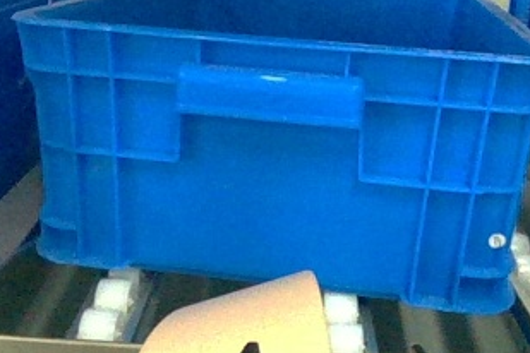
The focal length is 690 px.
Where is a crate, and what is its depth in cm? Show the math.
Location: (246, 131)
Opposite edges: (36, 92), (529, 153)
Apparent span = sqrt((529 - 36)^2 + (153 - 92)^2) = 497 px
Real span: about 28.9 cm
Depth = focal length * real span / apparent span = 690 * 28.9 / 497 = 40.1 cm
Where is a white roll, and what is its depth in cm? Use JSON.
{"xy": [340, 307], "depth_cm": 43.0}
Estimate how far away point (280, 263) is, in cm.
43.7
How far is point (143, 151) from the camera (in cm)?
41.2
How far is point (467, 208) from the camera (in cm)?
40.3
